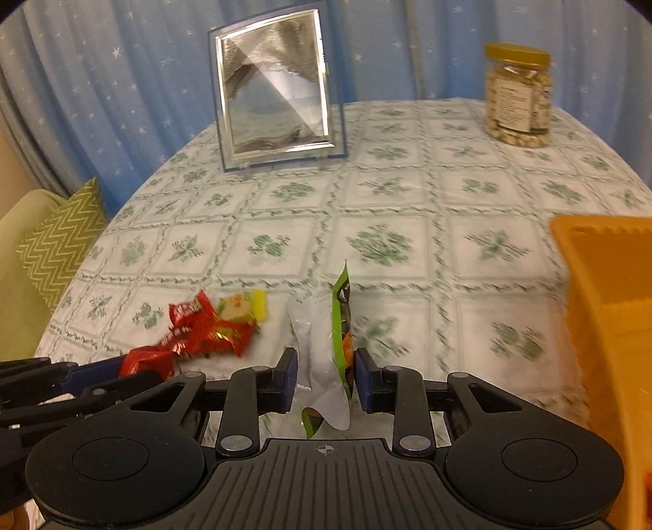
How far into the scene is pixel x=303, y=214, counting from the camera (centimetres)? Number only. 29.4
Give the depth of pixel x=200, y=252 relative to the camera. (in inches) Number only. 11.6
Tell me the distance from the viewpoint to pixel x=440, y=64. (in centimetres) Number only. 47.4
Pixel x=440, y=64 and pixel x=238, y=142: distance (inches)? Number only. 17.7
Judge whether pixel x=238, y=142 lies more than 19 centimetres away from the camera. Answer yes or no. yes
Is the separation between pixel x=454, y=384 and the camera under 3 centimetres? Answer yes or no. no
